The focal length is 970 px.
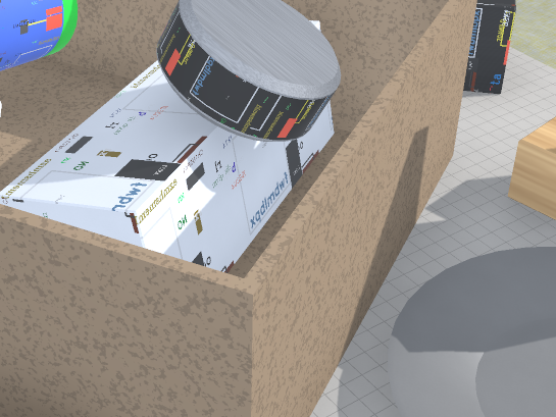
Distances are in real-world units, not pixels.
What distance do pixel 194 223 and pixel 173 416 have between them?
0.109 m

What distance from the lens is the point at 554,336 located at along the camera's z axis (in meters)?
0.469

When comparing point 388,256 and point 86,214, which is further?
point 388,256

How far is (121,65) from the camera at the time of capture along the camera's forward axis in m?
0.668

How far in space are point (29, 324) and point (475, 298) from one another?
22.1cm

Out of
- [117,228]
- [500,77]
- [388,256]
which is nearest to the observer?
[117,228]

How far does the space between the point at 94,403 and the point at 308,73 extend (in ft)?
0.573

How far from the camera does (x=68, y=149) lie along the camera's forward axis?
1.508 feet

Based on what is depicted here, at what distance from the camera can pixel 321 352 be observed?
419mm

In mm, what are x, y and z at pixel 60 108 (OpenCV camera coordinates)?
(-143, -66, 635)

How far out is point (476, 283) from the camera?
0.485 m

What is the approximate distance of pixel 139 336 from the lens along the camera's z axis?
1.138 ft

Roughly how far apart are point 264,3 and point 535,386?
221mm

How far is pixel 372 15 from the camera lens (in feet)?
1.873

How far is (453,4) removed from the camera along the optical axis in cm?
50.0

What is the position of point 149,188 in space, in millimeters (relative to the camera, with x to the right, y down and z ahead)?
(-55, -9, 416)
